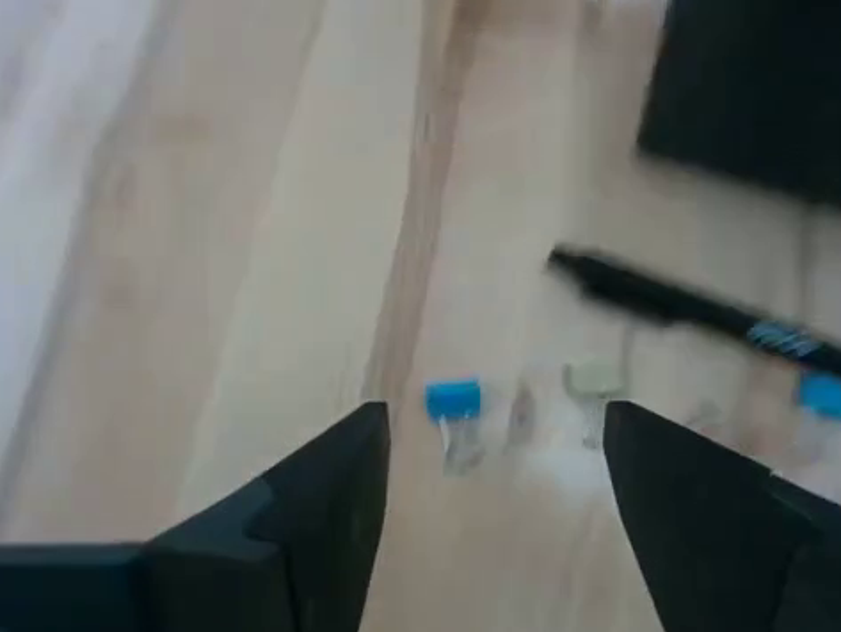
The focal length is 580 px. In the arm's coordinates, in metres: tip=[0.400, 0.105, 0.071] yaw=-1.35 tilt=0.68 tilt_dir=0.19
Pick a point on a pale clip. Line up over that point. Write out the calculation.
Pale clip: at (591, 380)
Going straight down, the gripper lands at: (478, 459)
Error right in the image ≈ 0.034 m
Error up in the image ≈ 0.022 m
Image right, in the arm's axes = (cos(yaw), sin(yaw)) = (cos(-1.35), sin(-1.35)) = (0.219, -0.976)
Image up, in the arm's axes = (-sin(yaw), cos(yaw)) = (0.976, 0.219)
Move = error right × image right + error up × image up = 0.034 × (0.219, -0.976) + 0.022 × (0.976, 0.219) = (0.029, -0.028) m
Goal = tip + move = (0.400, 0.105) + (0.029, -0.028) = (0.429, 0.077) m
Distance to move = √(0.029² + (-0.028)²) = 0.040 m
Already lined up (within 0.02 m)? 0.040 ≥ 0.02, so no
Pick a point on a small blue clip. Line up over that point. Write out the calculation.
Small blue clip: at (450, 403)
Going straight down, the gripper lands at: (478, 459)
Error right in the image ≈ -0.008 m
Error up in the image ≈ 0.015 m
Image right, in the arm's axes = (cos(yaw), sin(yaw)) = (cos(-1.35), sin(-1.35)) = (0.219, -0.976)
Image up, in the arm's axes = (-sin(yaw), cos(yaw)) = (0.976, 0.219)
Move = error right × image right + error up × image up = -0.008 × (0.219, -0.976) + 0.015 × (0.976, 0.219) = (0.013, 0.011) m
Goal = tip + move = (0.400, 0.105) + (0.013, 0.011) = (0.413, 0.116) m
Distance to move = √(0.013² + 0.011²) = 0.017 m
Already lined up (within 0.02 m)? 0.017 < 0.02, so yes
